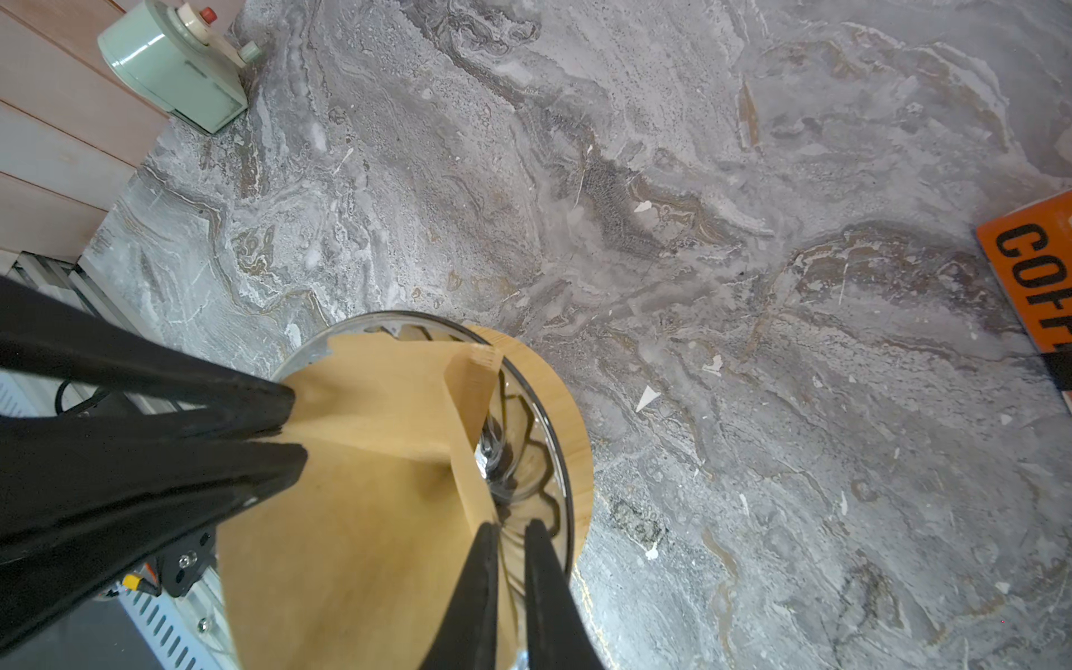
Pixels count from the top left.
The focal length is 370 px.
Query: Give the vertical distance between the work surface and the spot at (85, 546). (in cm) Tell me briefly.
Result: The spot at (85, 546) is 22 cm above the work surface.
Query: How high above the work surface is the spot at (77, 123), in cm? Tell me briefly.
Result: Relative to the work surface, the height of the spot at (77, 123) is 2 cm.
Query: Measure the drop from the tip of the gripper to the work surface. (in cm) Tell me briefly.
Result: The fingertips are 18 cm off the work surface.
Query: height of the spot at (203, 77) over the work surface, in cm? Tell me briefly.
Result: The spot at (203, 77) is 4 cm above the work surface.
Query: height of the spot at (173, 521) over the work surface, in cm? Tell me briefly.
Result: Measured up from the work surface, the spot at (173, 521) is at 21 cm.
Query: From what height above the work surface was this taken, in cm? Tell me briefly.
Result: The camera is 28 cm above the work surface.
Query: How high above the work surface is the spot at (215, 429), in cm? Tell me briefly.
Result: The spot at (215, 429) is 19 cm above the work surface.
